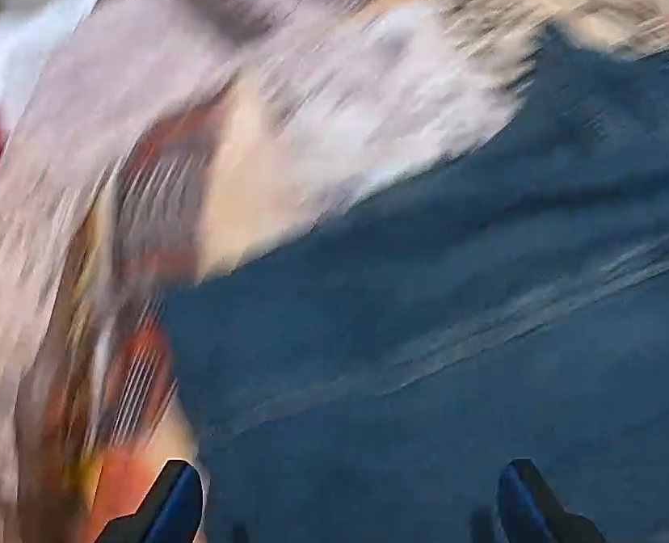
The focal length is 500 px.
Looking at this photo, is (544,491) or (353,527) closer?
(544,491)

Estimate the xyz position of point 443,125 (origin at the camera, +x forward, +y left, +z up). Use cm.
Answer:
(26.9, -6.1, 8.4)

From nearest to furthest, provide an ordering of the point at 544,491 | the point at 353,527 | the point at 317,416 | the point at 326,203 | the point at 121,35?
the point at 544,491 → the point at 353,527 → the point at 317,416 → the point at 326,203 → the point at 121,35

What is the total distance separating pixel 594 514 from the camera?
0.134 m

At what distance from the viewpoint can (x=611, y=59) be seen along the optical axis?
0.780ft

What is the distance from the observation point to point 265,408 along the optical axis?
7.39 inches

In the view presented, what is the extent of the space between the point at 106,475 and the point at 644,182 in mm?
289

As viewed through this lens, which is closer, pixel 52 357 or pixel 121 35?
pixel 52 357

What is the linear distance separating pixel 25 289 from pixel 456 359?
242 millimetres

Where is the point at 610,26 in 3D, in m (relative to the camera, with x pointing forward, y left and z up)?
(0.294, -0.198, 0.189)

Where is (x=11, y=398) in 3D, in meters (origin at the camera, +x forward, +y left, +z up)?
(0.209, 0.166, -0.059)

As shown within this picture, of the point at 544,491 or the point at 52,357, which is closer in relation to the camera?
the point at 544,491

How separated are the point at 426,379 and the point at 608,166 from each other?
13.9 cm

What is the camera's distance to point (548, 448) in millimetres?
153

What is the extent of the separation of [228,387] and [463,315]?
0.102 metres

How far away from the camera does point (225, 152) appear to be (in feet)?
0.941

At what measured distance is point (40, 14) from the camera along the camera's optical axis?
637 mm

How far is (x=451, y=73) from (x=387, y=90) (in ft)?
0.138

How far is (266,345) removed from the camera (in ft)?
0.681

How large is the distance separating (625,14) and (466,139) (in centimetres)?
21.5

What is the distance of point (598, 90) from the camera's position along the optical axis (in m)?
0.219

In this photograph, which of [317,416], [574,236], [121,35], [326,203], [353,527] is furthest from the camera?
[121,35]

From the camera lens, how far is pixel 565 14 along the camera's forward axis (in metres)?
0.306
